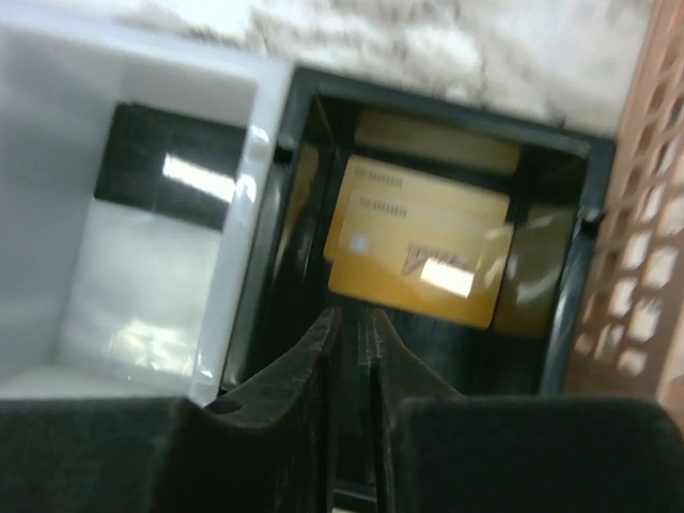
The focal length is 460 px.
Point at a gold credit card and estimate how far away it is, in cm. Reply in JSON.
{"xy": [419, 261], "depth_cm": 23.7}
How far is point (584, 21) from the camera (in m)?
0.241
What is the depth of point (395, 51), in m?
0.241
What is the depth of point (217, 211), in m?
0.239
